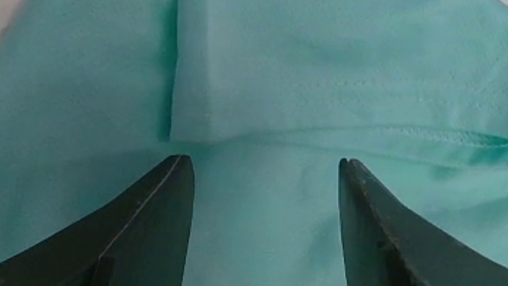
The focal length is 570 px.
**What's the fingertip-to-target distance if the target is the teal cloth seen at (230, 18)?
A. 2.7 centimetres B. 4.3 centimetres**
B.

